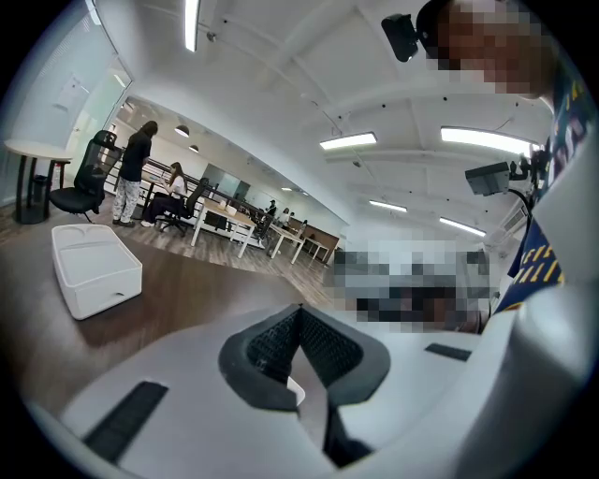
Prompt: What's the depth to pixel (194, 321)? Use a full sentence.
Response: The range from the camera to pixel (194, 321) is 28.3 cm.

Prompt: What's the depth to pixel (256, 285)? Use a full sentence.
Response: The range from the camera to pixel (256, 285) is 63.2 cm.

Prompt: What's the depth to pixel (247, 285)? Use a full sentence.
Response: The range from the camera to pixel (247, 285) is 59.2 cm.

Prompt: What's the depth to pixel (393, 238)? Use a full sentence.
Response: The range from the camera to pixel (393, 238) is 436.6 cm.

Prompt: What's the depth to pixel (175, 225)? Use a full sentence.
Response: The range from the camera to pixel (175, 225) is 209.9 cm.

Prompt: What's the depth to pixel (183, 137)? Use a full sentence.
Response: The range from the camera to pixel (183, 137) is 387.4 cm.

